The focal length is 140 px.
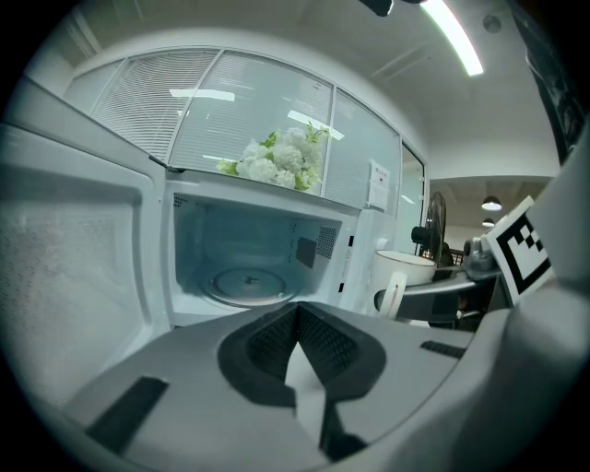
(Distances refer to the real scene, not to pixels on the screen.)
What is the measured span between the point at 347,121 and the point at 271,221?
1302mm

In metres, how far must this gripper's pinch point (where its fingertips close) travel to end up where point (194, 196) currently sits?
0.188

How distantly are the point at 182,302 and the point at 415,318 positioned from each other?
0.315 m

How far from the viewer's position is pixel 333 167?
3.397ft

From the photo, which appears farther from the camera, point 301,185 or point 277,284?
point 277,284

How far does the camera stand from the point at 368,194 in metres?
1.218

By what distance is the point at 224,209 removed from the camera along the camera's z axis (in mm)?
394

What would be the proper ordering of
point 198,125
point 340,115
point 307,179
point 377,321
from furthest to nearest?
1. point 340,115
2. point 198,125
3. point 307,179
4. point 377,321

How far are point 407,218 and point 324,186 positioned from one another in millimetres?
1488

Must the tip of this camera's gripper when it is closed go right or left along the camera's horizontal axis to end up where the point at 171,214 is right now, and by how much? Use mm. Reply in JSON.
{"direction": "left", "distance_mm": 173}

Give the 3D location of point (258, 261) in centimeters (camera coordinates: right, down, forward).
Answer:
(-12.6, 8.7, 45.6)

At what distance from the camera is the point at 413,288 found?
3.95 inches

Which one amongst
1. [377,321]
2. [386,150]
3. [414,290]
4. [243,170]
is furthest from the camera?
[386,150]

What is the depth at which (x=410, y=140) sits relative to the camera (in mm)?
1494

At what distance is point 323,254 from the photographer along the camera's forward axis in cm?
30.4

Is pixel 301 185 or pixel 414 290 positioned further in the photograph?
pixel 301 185

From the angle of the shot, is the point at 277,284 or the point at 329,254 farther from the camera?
the point at 277,284

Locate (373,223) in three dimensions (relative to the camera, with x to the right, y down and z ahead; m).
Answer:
(0.154, -0.024, 0.253)

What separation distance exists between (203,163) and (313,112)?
0.931m

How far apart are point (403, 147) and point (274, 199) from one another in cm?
235.7

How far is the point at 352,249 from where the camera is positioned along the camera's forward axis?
0.275m

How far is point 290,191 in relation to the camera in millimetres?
207

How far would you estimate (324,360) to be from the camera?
6.7cm

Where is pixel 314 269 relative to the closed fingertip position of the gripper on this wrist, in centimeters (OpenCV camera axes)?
(3.7, 2.8, 21.6)

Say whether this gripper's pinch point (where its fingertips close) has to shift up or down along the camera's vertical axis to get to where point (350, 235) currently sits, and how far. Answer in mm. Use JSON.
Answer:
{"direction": "up", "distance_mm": 54}

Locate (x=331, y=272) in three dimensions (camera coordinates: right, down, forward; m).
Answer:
(0.074, 0.076, 0.278)

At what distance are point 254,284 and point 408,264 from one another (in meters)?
0.304
